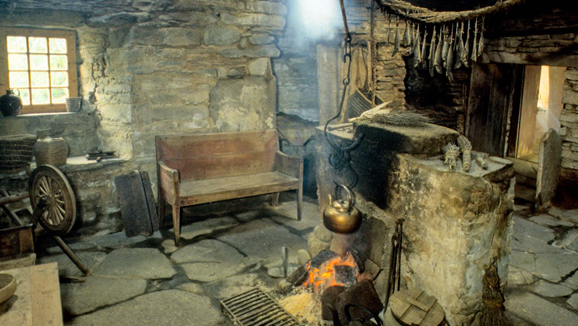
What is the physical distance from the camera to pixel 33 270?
2429mm

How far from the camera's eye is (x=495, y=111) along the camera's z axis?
7.85m

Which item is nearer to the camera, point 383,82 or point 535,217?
point 535,217

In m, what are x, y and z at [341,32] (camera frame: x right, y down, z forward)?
(0.79, -1.96, 6.22)

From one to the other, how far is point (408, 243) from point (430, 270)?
0.26 m

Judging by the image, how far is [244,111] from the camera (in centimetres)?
573

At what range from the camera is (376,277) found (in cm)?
337

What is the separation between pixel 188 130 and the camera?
542cm

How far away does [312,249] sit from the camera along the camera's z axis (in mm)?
4009

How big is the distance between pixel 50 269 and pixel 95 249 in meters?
2.08

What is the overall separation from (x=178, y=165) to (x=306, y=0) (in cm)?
300

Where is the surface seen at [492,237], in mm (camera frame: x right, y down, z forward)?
(1398, 513, 2844)

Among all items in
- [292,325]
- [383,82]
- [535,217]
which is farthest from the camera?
[383,82]

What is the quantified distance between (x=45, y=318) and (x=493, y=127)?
26.0 feet

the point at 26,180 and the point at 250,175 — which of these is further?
the point at 250,175

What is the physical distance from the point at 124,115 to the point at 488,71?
6.12 meters

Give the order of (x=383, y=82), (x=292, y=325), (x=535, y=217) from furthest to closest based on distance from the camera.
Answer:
(x=383, y=82) > (x=535, y=217) > (x=292, y=325)

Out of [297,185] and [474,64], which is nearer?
[297,185]

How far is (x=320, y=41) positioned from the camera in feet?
20.2

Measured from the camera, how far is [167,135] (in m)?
5.05

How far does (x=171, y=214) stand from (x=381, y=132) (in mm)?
3203

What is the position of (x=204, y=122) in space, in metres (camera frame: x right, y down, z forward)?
(-1.12, -0.54, 5.50)

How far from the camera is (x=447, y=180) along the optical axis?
275 cm
